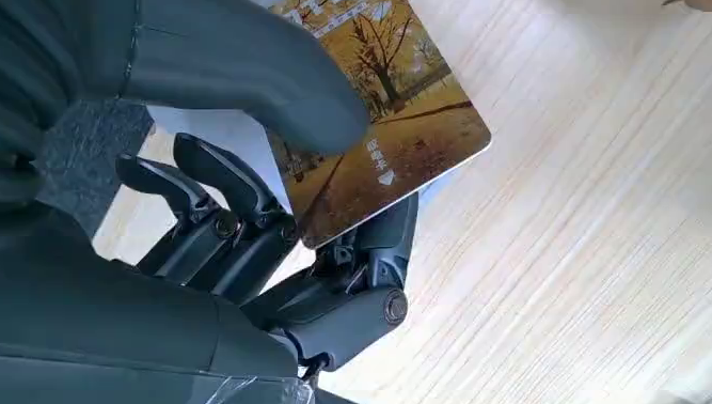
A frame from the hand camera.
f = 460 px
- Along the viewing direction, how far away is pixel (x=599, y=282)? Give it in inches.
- approximately 10.9 in
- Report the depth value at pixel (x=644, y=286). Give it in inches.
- approximately 11.2 in
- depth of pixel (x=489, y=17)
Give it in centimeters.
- approximately 20.8 cm
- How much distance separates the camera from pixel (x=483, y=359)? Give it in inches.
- approximately 11.2 in
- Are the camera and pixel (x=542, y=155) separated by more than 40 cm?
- no
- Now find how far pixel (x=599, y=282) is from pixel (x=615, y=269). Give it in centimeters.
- approximately 1.2 cm
